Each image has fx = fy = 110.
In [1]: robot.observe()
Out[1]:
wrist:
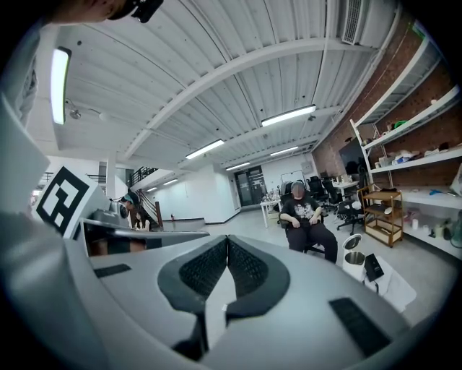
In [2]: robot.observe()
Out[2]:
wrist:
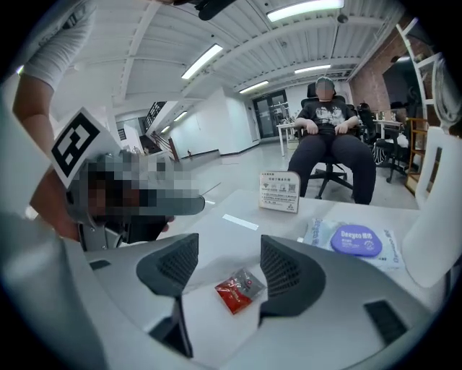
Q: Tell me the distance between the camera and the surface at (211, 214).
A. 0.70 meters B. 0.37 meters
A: B. 0.37 meters
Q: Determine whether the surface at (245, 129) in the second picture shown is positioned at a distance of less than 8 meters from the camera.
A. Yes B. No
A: A. Yes
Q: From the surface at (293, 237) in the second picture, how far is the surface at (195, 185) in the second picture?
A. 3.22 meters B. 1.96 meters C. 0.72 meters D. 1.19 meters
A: B. 1.96 meters
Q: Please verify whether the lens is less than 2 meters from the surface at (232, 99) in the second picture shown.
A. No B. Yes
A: A. No
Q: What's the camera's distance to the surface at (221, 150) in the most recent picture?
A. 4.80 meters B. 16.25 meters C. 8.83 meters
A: A. 4.80 meters
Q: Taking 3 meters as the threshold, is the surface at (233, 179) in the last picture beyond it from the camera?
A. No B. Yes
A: A. No
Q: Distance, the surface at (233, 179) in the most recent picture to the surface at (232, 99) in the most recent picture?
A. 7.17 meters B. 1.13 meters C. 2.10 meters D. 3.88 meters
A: D. 3.88 meters
